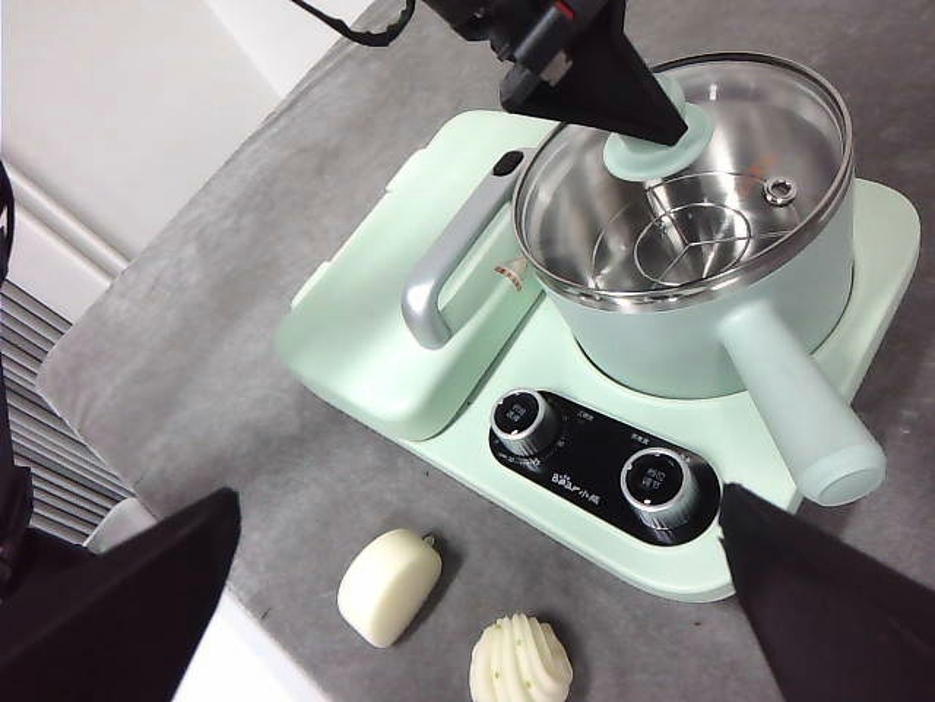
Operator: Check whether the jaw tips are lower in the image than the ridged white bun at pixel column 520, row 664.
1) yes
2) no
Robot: 2
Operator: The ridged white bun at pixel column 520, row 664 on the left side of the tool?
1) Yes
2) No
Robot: 2
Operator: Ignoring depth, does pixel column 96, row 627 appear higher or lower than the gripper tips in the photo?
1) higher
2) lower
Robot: 2
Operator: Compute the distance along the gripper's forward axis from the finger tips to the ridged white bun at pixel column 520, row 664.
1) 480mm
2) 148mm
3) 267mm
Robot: 2
